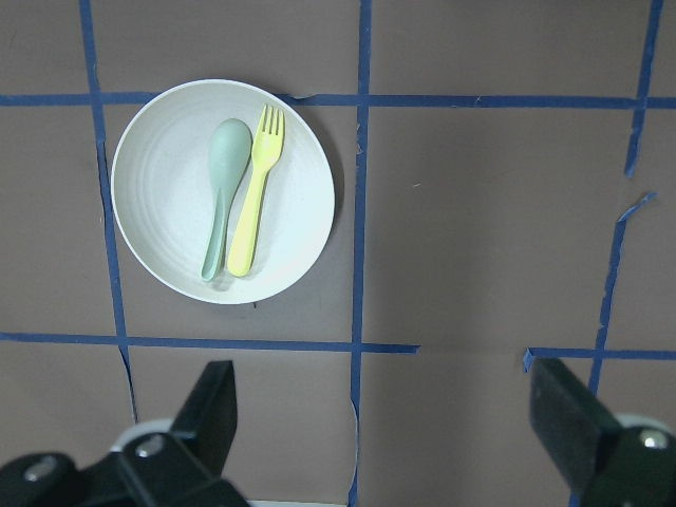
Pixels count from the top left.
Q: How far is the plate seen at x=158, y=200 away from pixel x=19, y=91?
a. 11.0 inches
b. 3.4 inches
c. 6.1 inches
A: c.
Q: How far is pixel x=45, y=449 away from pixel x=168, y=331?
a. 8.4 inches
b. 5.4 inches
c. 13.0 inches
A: a.
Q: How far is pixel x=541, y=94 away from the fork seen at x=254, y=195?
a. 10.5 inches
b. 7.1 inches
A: a.
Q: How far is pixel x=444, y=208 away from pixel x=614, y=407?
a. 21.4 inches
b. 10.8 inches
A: b.
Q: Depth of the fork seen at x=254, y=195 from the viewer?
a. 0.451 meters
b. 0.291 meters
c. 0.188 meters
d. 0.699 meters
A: a.
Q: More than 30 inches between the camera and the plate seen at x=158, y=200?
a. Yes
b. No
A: b.
